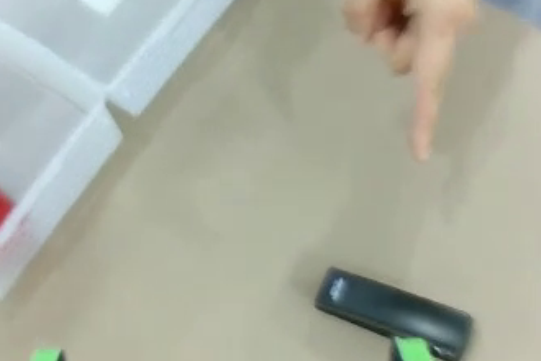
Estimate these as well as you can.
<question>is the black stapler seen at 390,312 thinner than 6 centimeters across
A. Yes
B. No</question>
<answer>A</answer>
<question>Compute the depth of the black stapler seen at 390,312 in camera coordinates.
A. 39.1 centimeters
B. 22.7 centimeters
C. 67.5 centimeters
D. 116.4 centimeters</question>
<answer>A</answer>
